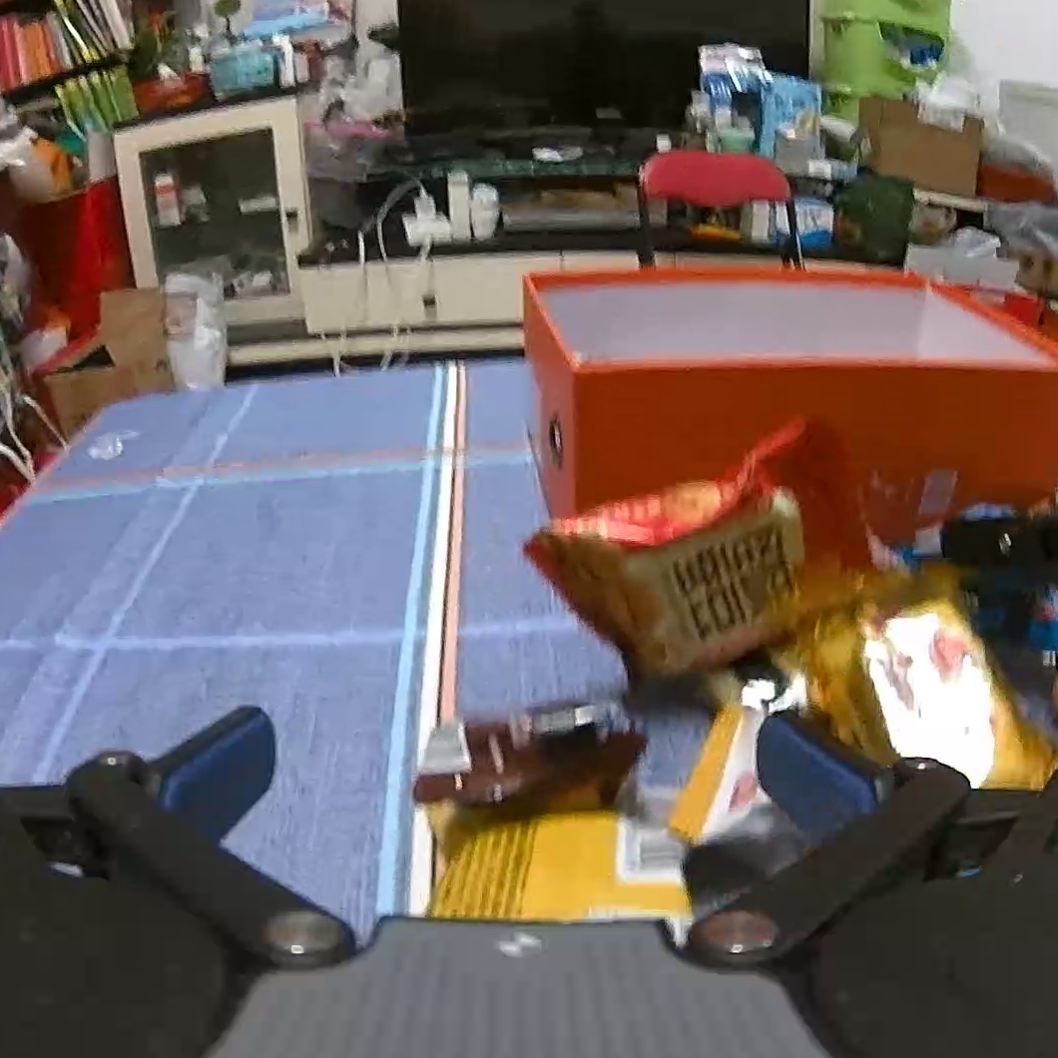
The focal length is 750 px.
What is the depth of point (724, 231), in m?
1.551
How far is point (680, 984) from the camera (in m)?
0.053
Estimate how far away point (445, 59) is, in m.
1.541
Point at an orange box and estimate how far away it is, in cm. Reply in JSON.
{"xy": [658, 373], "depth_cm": 28.3}
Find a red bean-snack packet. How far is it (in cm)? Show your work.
Position in the image: (691, 576)
Edges: (581, 617), (858, 502)
Apparent size = sqrt((858 - 581)**2 + (617 - 502)**2) = 300 px
True size ~ 10.3 cm
Depth = focal length * true size / apparent size = 750 * 10.3 / 300 = 25.8 cm
